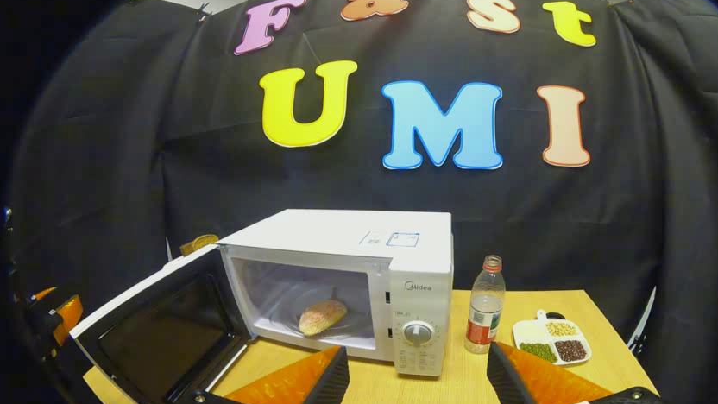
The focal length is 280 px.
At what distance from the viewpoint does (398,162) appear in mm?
782

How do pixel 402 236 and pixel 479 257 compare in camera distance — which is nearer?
pixel 402 236

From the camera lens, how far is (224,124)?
0.84 m

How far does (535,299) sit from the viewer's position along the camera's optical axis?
0.56 metres

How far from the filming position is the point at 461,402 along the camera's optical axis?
29.6 cm

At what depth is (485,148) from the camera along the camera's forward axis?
709mm

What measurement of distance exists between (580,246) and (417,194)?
539 millimetres

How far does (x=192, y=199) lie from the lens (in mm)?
858

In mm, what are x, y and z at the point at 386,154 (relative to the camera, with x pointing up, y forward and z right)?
(155, 788, 75)

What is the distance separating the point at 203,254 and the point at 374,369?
37.5cm

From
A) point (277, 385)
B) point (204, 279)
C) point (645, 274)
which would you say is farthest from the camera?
point (645, 274)

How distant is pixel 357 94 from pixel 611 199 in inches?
34.14

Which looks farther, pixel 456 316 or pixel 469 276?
pixel 469 276

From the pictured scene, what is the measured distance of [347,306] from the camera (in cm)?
54.4

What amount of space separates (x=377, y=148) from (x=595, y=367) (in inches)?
32.22

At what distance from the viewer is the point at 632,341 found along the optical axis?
51.8 cm

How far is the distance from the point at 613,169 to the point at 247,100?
1.22 meters

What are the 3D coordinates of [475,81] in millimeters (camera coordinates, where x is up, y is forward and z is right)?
(418, 694, 319)

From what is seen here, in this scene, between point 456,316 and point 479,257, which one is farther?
point 479,257

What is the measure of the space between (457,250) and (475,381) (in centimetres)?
46.8

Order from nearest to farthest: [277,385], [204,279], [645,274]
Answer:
[277,385] → [204,279] → [645,274]

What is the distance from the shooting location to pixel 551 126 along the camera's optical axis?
64.2 cm

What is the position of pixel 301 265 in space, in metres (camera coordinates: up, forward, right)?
(-0.108, 0.412, -0.092)
